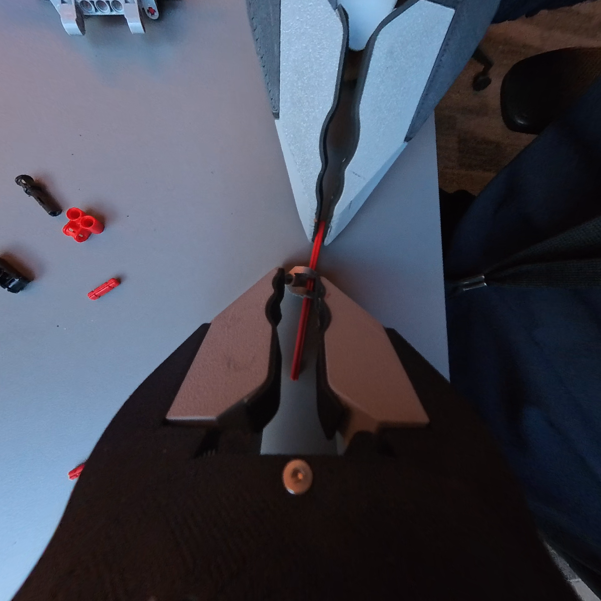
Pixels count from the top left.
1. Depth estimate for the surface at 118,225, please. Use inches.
approximately 5.7 inches
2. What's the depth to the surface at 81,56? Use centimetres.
approximately 15.4 centimetres
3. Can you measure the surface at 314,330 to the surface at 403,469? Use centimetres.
approximately 10.3 centimetres
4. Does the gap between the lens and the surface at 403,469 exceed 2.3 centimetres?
yes
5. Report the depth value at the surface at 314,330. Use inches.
approximately 6.0 inches
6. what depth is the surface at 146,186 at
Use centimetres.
approximately 14.9 centimetres
